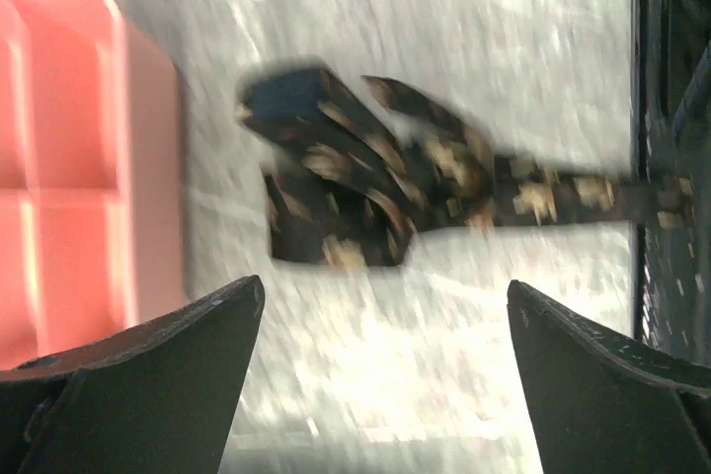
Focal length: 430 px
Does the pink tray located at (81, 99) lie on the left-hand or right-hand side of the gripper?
Left
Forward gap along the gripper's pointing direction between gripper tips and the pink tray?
170 mm
